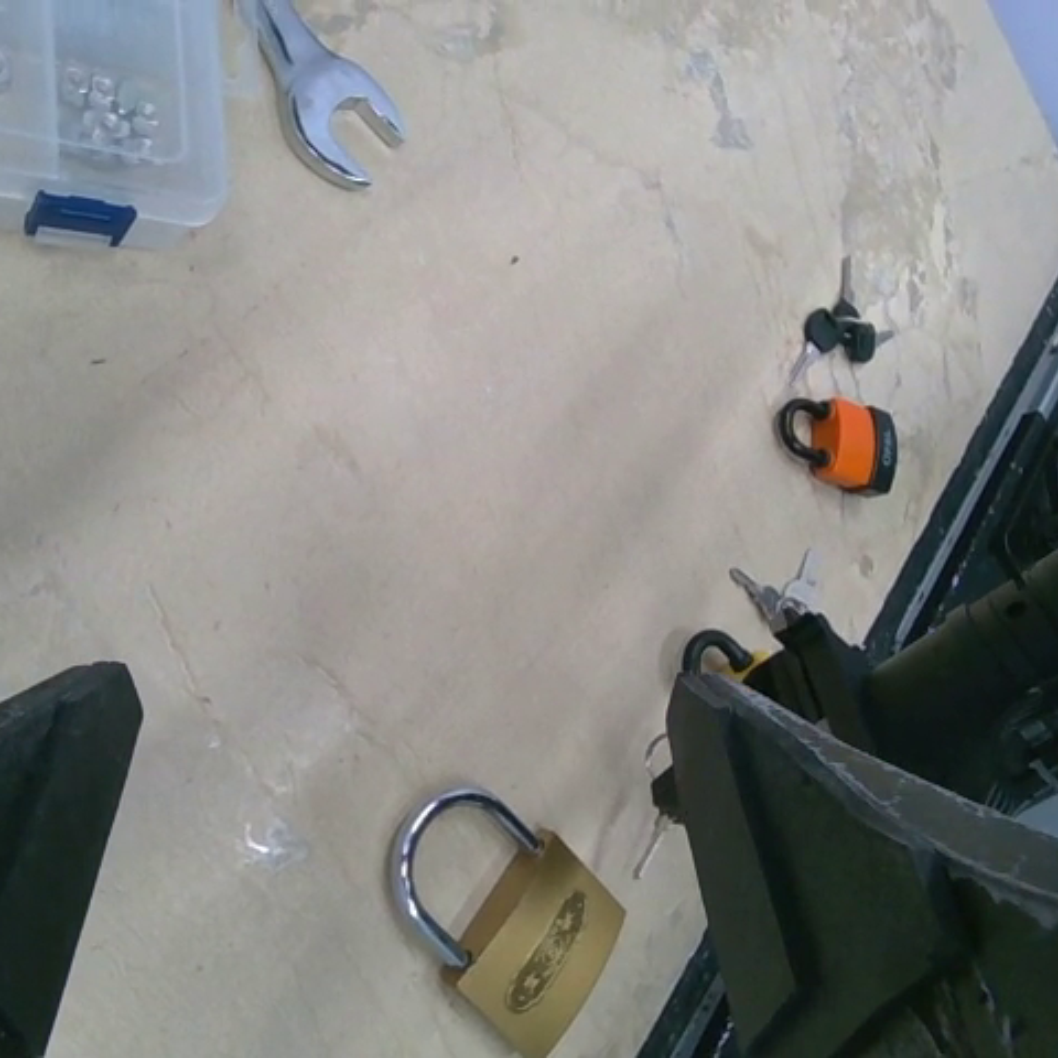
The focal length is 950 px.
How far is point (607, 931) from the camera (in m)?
0.364
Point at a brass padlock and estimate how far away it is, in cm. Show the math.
Location: (534, 946)
Opposite edges: (443, 970), (566, 847)
Span in the image = √((566 - 443)² + (970 - 847)²) = 174 px
Actual span ≈ 6.3 cm
Depth = focal length · actual span / span in the image = 950 · 6.3 / 174 = 34.4 cm
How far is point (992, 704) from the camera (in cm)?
26.6
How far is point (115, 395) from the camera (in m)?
0.304
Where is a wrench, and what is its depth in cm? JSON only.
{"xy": [327, 87], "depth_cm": 35.4}
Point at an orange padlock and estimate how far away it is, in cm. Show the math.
Location: (851, 446)
Opposite edges: (825, 482), (848, 401)
Span in the image = √((848 - 825)² + (482 - 401)²) = 84 px
Actual span ≈ 4.4 cm
Depth = focal length · actual span / span in the image = 950 · 4.4 / 84 = 49.8 cm
